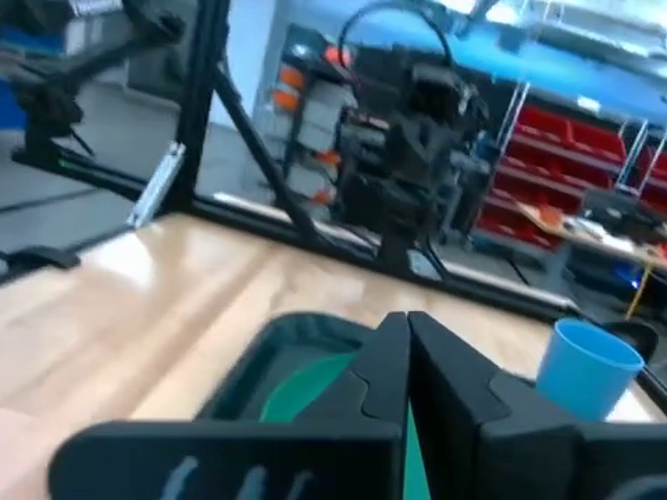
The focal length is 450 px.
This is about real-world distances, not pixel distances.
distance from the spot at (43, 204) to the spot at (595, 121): 4.12 m
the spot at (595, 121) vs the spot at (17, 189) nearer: The spot at (17, 189)
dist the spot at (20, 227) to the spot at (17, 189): 0.63 m
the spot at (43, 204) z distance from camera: 2.85 m
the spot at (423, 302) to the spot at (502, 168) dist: 3.39 m
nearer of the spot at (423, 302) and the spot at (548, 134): The spot at (423, 302)
